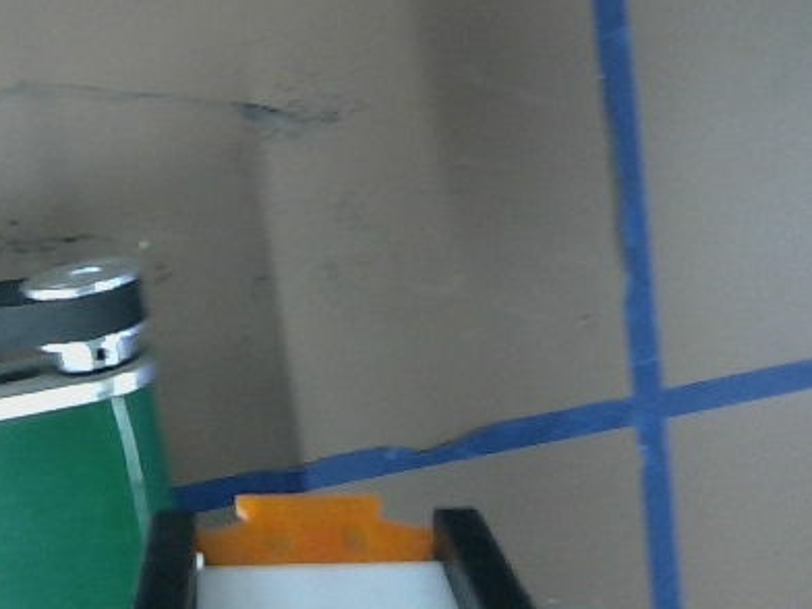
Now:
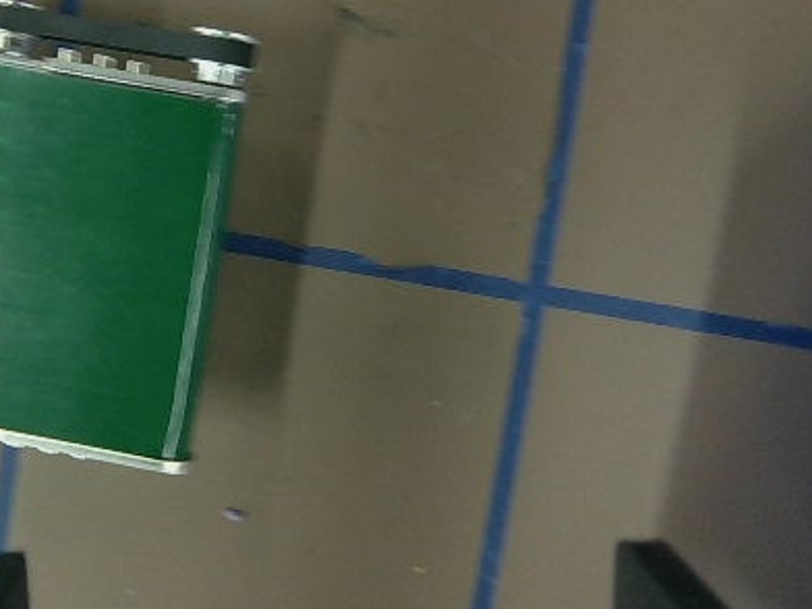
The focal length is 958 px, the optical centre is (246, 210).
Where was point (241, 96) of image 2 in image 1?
[140, 373]
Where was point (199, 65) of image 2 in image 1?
[61, 353]
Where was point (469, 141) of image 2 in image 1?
[492, 235]
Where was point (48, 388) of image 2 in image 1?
out of view
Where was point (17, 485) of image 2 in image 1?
out of view
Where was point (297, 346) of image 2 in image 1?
hidden
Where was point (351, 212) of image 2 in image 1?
[357, 392]
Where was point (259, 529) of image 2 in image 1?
out of view
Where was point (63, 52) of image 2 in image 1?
out of view
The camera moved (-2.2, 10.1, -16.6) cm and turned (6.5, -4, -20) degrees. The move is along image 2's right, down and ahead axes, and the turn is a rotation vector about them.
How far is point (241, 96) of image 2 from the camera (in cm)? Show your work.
Match in image 1: (140, 373)
Lens distortion: small
Corrected for the turn = (140, 373) rotated by (-6.5, 4, 20) degrees = (135, 448)
Shift in y = 448 - 96 = 352 px
Pixels from centre = 448 - 210 = 238 px
Depth = (focal length * move down - pixels from centre * move ahead) / shift = (958 * 10.1 - 238 * (-16.6)) / 352 = (9675.8 - (-3950.8)) / 352 = 13626.6 / 352 = 38.7 cm
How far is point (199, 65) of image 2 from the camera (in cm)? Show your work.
Match in image 1: (61, 353)
Lens distortion: small
Corrected for the turn = (61, 353) rotated by (-6.5, 4, 20) degrees = (69, 400)
Shift in y = 400 - 65 = 335 px
Pixels from centre = 400 - 210 = 190 px
Depth = (focal length * move down - pixels from centre * move ahead) / shift = (958 * 10.1 - 190 * (-16.6)) / 335 = (9675.8 - (-3154)) / 335 = 12829.8 / 335 = 38.3 cm
